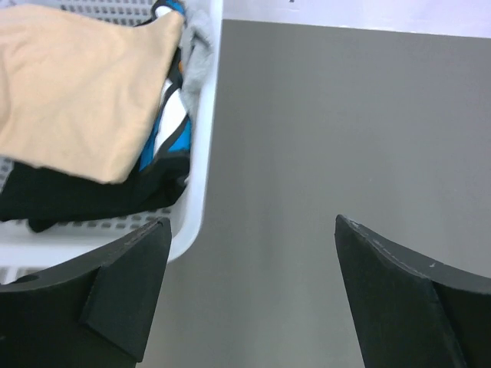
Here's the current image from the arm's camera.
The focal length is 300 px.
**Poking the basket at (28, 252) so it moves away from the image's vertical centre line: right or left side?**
Right

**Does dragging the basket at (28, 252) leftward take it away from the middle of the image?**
Yes

